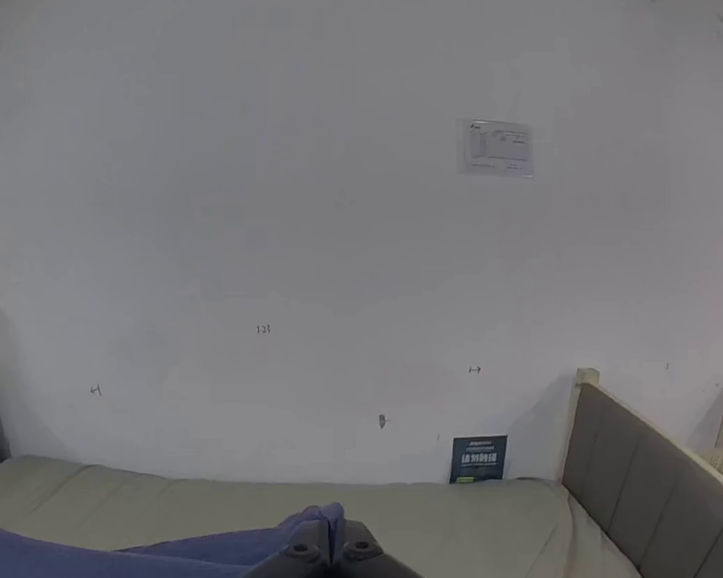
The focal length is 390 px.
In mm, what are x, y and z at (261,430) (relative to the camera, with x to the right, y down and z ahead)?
(-309, 433, 1128)

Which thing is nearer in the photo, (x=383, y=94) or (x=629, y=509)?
(x=629, y=509)

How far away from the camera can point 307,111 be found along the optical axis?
106.2 centimetres

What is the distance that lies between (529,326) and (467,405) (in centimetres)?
30.2

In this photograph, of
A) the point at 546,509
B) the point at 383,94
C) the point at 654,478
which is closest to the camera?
the point at 654,478

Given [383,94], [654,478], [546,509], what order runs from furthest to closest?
1. [383,94]
2. [546,509]
3. [654,478]

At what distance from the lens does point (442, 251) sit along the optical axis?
1090 millimetres

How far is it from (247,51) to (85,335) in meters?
1.06

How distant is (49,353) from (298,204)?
1057mm

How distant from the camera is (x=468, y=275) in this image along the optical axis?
1.09 metres

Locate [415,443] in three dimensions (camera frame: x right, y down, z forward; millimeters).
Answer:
(172, 468, 1128)

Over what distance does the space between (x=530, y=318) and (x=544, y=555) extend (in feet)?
2.16

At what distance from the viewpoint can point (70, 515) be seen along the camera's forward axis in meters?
0.77

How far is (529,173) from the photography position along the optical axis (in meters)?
1.07

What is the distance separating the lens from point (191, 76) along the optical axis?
1051mm

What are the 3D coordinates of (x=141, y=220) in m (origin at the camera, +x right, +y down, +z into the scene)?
(-0.670, -0.236, 1.086)

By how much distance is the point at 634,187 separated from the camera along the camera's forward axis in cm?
106.5

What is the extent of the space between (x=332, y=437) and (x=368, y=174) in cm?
78.0

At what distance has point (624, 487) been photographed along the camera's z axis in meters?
0.70

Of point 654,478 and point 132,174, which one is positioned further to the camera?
point 132,174

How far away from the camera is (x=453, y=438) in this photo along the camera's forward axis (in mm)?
1127

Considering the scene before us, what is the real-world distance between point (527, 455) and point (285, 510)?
78.9 cm

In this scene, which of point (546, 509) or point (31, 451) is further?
point (31, 451)
